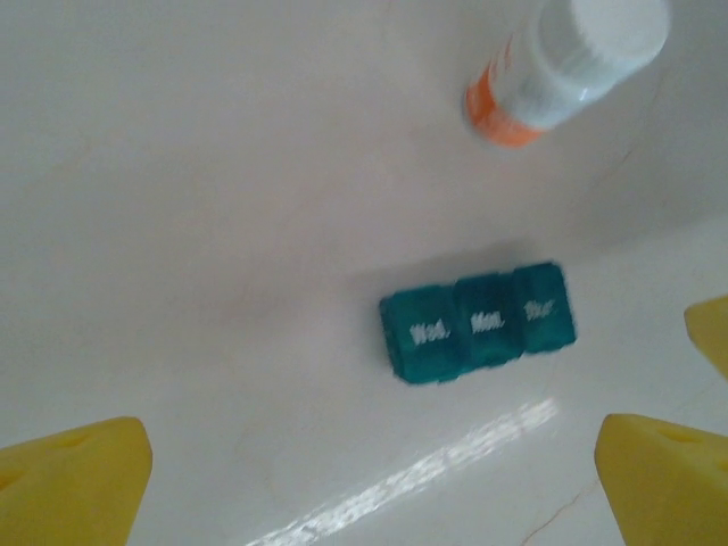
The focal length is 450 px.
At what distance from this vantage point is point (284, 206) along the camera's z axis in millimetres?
202

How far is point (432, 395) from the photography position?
209mm

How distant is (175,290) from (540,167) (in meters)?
0.189

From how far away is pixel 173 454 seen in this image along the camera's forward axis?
0.599ft

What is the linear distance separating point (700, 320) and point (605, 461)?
3.73 inches

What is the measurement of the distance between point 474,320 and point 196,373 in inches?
4.75

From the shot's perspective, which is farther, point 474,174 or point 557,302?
point 474,174

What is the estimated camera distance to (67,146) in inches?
7.25

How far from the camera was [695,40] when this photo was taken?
26.6cm

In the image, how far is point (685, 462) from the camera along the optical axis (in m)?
0.069

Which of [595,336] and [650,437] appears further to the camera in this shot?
[595,336]

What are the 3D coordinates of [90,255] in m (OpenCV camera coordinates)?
(-0.113, -0.007, 0.183)

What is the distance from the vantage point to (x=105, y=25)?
191 millimetres

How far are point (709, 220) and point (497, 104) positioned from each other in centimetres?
15.8

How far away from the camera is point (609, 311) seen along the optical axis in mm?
235

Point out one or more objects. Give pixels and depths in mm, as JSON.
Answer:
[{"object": "white bottle", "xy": [563, 68], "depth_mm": 162}]

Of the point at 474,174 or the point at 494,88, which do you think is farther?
the point at 474,174

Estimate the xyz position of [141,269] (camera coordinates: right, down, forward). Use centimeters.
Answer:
(-9.4, -0.1, 18.6)
